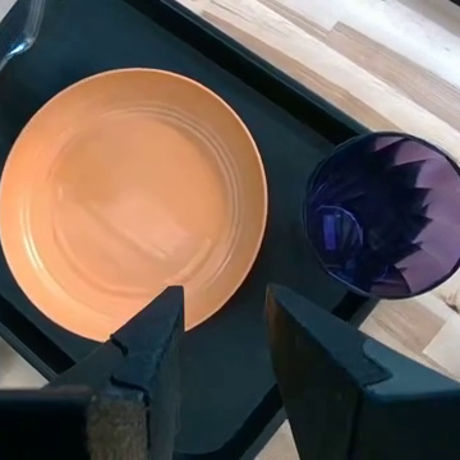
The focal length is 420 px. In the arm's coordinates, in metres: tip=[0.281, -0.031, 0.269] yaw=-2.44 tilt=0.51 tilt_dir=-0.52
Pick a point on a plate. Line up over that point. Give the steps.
Plate: at (133, 192)
Spot straight below the gripper: (259, 284)
Error right in the picture ~ -0.120 m
Error up in the picture ~ 0.089 m
Picture right, in the arm's axes = (cos(yaw), sin(yaw)) = (cos(-2.44), sin(-2.44)) = (-0.764, -0.645)
Picture up, in the arm's axes = (-sin(yaw), cos(yaw)) = (0.645, -0.764)
Move = error right * picture right + error up * picture up = -0.120 * (-0.764, -0.645) + 0.089 * (0.645, -0.764) = (0.149, 0.009) m
Target = tip + move = (0.281, -0.031) + (0.149, 0.009) = (0.430, -0.022) m
Length of the move = sqrt(0.149**2 + 0.009**2) = 0.149 m
Already lined up (within 0.02 m)? 0.149 >= 0.02, so no
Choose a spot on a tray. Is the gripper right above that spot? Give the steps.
Tray: at (101, 33)
Spot straight below the gripper: (259, 284)
Error right in the picture ~ -0.157 m
Error up in the picture ~ 0.259 m
Picture right, in the arm's axes = (cos(yaw), sin(yaw)) = (cos(-2.44), sin(-2.44)) = (-0.764, -0.645)
Picture up, in the arm's axes = (-sin(yaw), cos(yaw)) = (0.645, -0.764)
Move = error right * picture right + error up * picture up = -0.157 * (-0.764, -0.645) + 0.259 * (0.645, -0.764) = (0.287, -0.097) m
Target = tip + move = (0.281, -0.031) + (0.287, -0.097) = (0.568, -0.128) m
Length of the move = sqrt(0.287**2 + (-0.097)**2) = 0.303 m
Lined up (within 0.02 m)? 0.303 >= 0.02, so no
